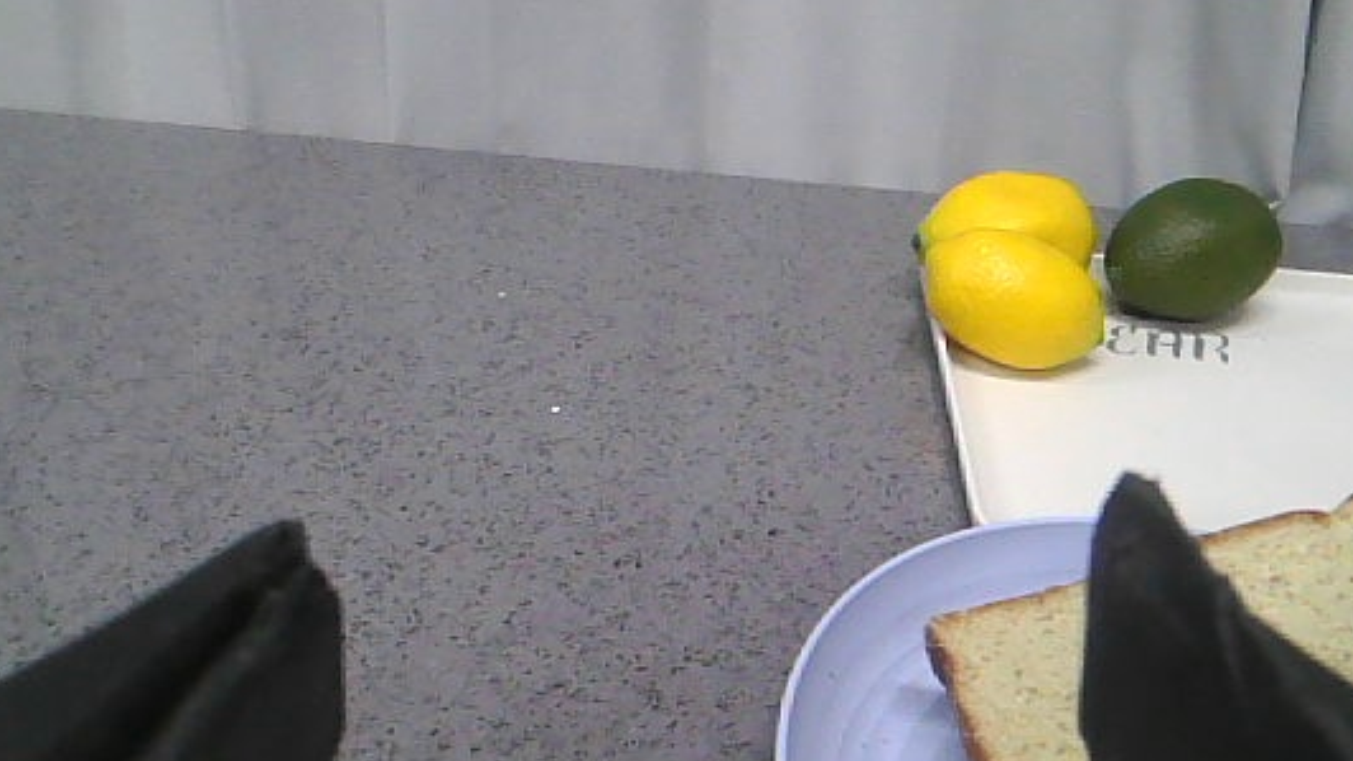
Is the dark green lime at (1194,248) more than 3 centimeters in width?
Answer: yep
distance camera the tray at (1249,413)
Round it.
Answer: 53 centimeters, roughly.
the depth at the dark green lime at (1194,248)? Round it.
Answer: It's about 57 centimeters away.
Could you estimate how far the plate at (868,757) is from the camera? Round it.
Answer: The camera is 34 centimeters from the plate at (868,757).
